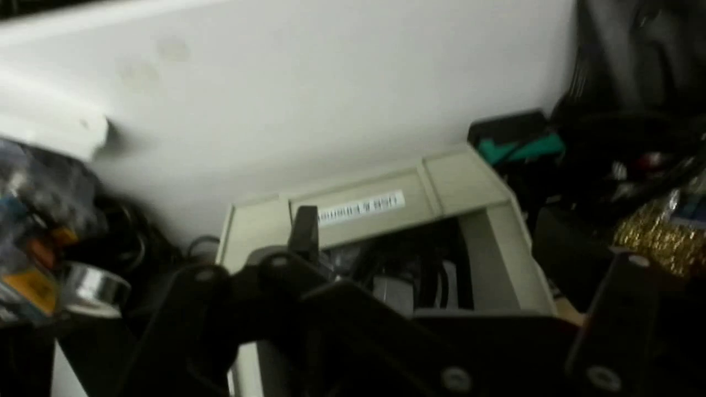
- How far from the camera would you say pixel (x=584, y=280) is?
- 5.1in.
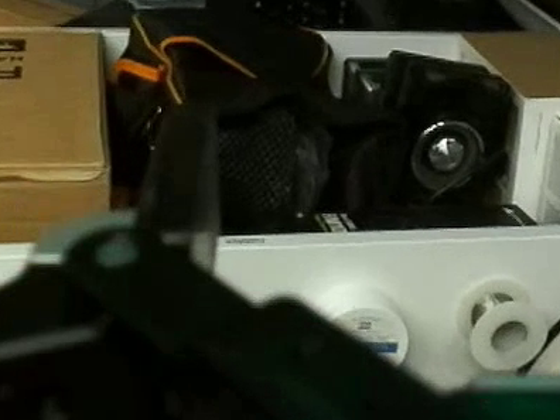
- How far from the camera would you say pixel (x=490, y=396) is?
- 3.7in.
